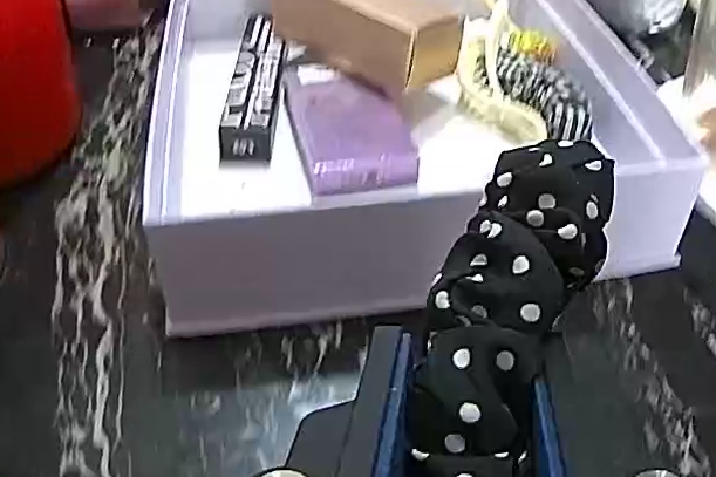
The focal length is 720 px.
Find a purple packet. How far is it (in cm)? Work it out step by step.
Pixel: (348, 134)
Edge pixels: (295, 133), (408, 116)
Apparent size = sqrt((408 - 295)**2 + (133 - 116)**2) = 114 px
Physical size ~ 5.5 cm
Depth = focal length * physical size / apparent size = 720 * 5.5 / 114 = 34.7 cm
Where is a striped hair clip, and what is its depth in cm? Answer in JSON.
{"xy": [536, 87], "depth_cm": 36.7}
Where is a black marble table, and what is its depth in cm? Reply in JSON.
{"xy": [231, 403], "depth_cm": 23.8}
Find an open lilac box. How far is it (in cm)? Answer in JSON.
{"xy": [395, 263], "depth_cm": 26.4}
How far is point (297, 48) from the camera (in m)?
0.390
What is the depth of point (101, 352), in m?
0.245
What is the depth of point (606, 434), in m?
0.094
